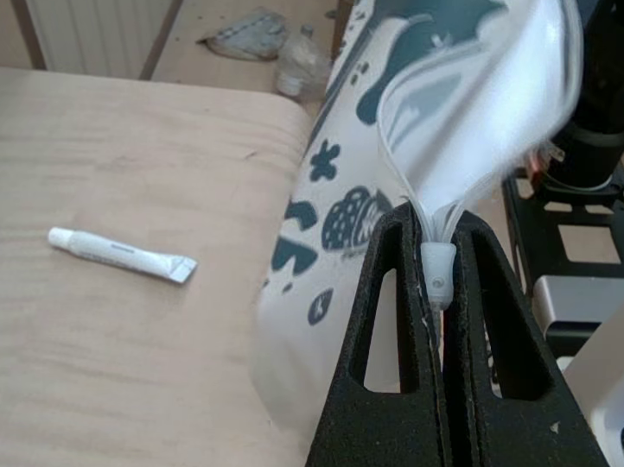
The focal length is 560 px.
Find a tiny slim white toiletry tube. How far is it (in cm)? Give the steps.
Position in the image: (123, 254)
Edge pixels: (48, 237), (193, 273)
Size in pixels = √((193 - 48)² + (273 - 237)²) = 149 px
True size ≈ 7.6 cm
Depth = focal length × true size / size in pixels = 560 × 7.6 / 149 = 28.6 cm
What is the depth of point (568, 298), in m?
0.516
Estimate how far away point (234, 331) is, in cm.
27.6
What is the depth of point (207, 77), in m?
1.601
